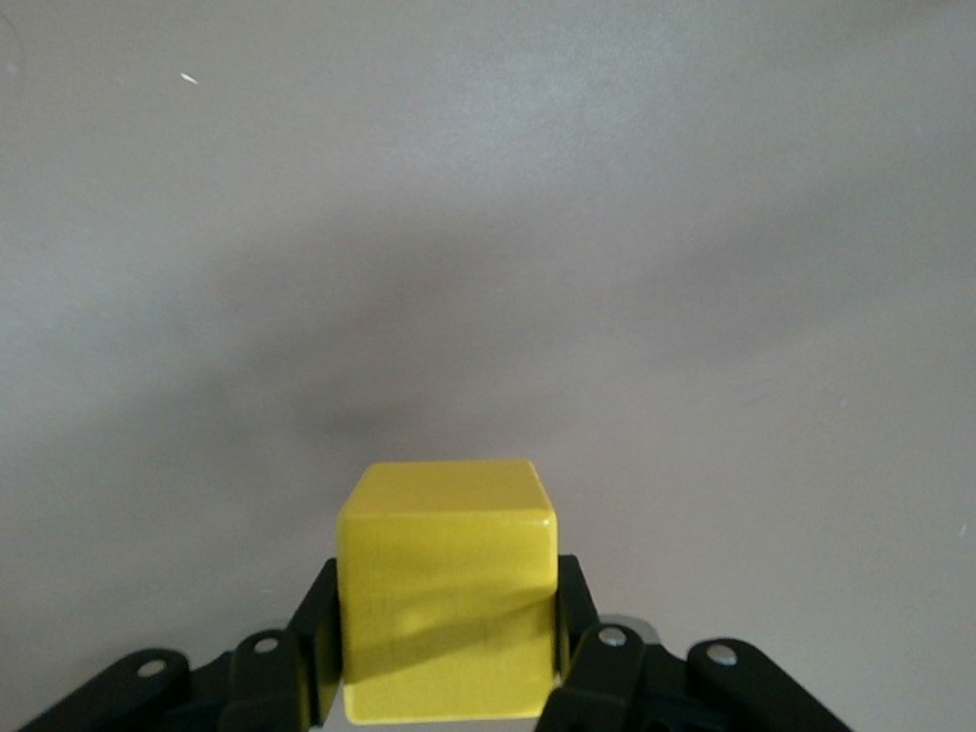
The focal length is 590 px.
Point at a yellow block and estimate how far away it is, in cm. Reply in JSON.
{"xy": [449, 549], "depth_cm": 12.7}
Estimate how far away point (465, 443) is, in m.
0.324
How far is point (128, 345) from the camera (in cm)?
29.8
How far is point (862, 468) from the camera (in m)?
0.343
